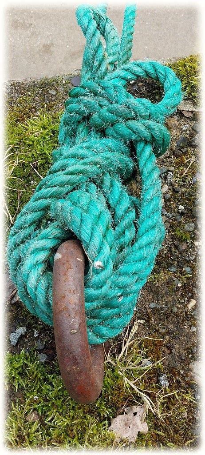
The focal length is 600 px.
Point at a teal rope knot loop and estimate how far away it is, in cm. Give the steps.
Position in the image: (100, 183)
Opposite edges: (89, 340), (132, 5)
Apparent span = sqrt((132 - 89)^2 + (340 - 5)^2) = 338 px
Actual span ≈ 55.6 cm
Depth = focal length * actual span / apparent span = 600 * 55.6 / 338 = 98.7 cm
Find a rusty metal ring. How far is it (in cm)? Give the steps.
Position in the image: (74, 326)
Opposite edges: (63, 243), (84, 402)
Apparent span = sqrt((84 - 63)^2 + (402 - 243)^2) = 160 px
Actual span ≈ 22.7 cm
Depth = focal length * actual span / apparent span = 600 * 22.7 / 160 = 85.1 cm
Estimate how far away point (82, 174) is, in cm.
97.3
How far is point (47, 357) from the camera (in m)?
1.097
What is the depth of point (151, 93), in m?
1.275
